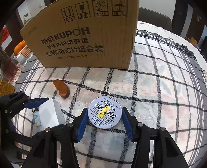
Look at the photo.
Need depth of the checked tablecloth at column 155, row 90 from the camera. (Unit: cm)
13.4 cm
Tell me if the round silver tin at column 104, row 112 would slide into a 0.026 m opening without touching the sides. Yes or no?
No
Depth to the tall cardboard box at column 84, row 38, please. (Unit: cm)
10.0 cm
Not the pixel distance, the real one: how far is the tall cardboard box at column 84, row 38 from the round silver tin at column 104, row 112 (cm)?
11.3 cm
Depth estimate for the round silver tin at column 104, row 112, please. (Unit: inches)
4.2 in
